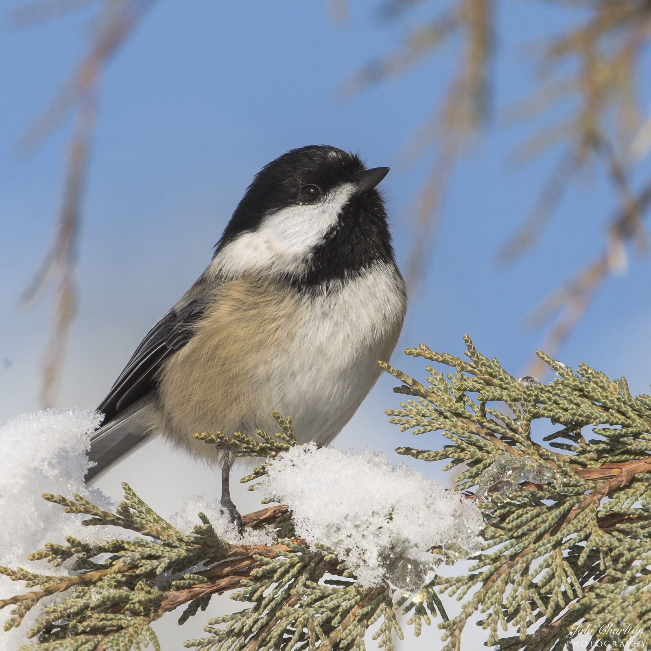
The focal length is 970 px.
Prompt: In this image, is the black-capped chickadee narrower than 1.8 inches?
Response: no

